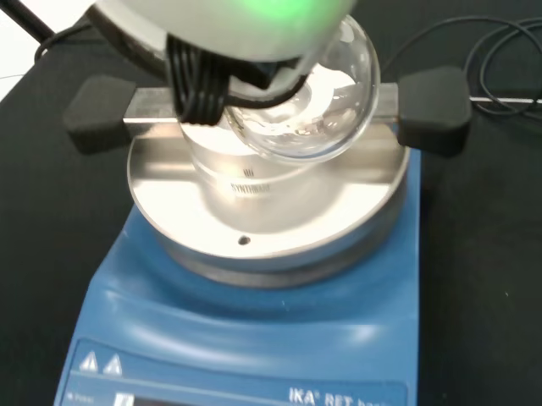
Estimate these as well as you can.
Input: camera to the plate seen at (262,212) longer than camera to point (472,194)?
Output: no
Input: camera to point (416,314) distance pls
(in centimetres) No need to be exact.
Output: 23
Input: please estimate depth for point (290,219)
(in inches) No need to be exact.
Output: 9
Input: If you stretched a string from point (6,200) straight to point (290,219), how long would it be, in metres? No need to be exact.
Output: 0.26
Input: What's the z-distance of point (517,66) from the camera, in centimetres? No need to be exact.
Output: 42
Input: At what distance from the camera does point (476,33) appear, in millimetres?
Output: 455
